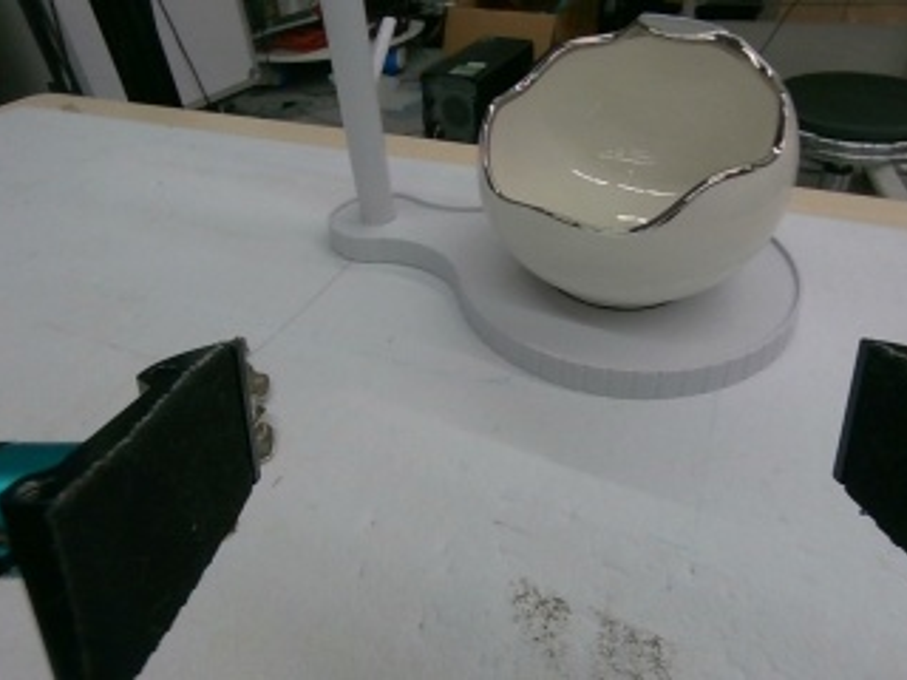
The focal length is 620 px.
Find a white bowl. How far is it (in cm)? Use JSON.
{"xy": [639, 154], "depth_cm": 31.6}
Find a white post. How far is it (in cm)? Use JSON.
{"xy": [361, 143], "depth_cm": 32.9}
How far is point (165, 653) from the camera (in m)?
0.18
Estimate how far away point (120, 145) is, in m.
0.51
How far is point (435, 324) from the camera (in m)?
0.30
